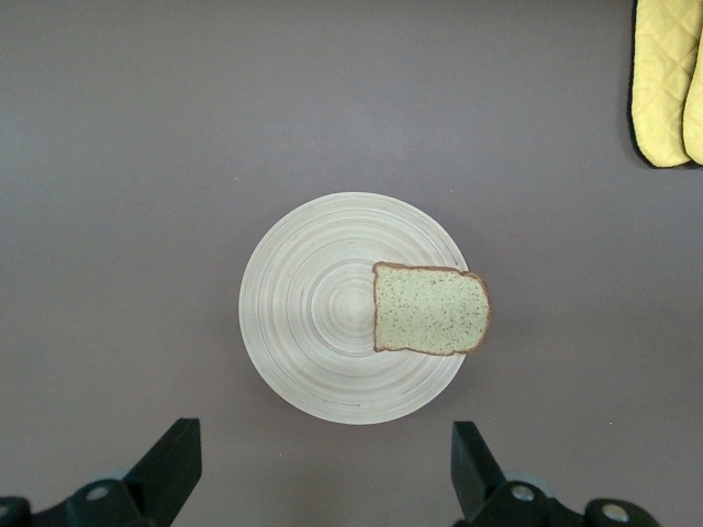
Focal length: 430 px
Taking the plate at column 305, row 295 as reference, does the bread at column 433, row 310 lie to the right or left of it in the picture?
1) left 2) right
2)
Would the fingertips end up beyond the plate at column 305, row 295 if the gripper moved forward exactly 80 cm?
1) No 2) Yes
2)
